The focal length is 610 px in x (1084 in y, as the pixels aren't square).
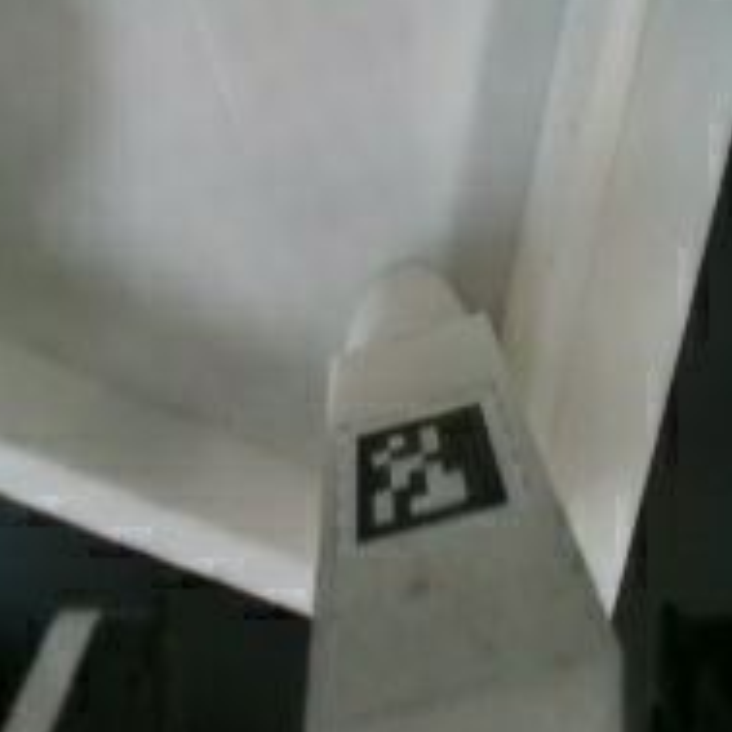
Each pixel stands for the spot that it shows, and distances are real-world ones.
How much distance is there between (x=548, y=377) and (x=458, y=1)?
51 mm

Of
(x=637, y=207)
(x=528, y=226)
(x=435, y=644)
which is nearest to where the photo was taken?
(x=435, y=644)

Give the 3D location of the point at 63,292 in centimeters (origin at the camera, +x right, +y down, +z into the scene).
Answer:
(-7.1, -1.0, 14.4)

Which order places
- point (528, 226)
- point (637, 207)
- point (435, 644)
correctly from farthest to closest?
point (528, 226) → point (637, 207) → point (435, 644)

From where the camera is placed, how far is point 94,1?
0.133 metres

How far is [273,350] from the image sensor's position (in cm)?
14.8

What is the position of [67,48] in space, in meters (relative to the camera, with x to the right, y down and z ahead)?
(-0.065, -0.039, 0.134)

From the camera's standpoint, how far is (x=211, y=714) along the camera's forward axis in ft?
0.556

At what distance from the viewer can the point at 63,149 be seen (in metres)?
0.138

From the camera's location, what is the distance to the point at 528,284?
13.3cm

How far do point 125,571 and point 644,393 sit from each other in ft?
0.418

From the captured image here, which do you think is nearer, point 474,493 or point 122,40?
point 474,493

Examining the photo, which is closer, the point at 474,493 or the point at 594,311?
the point at 474,493

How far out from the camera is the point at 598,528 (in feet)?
0.426

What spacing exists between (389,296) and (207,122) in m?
0.047

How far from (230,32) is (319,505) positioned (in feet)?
0.211

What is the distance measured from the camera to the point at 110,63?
135mm

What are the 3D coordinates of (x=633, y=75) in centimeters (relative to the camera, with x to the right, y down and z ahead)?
(5.0, -3.1, 11.3)

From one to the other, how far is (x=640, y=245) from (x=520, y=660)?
0.076m

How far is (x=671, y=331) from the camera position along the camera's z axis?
0.399 feet

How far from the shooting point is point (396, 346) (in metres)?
0.118
